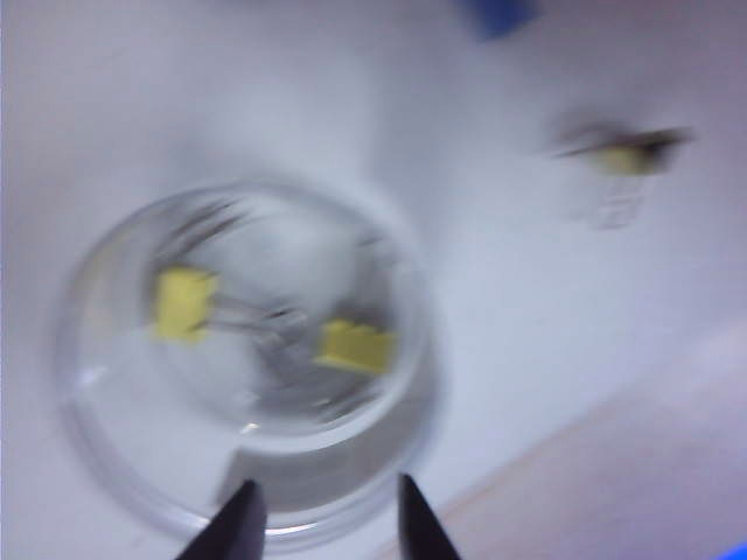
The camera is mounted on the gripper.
The real width of the yellow clip at pixel [182, 306] is roughly 19 millimetres.
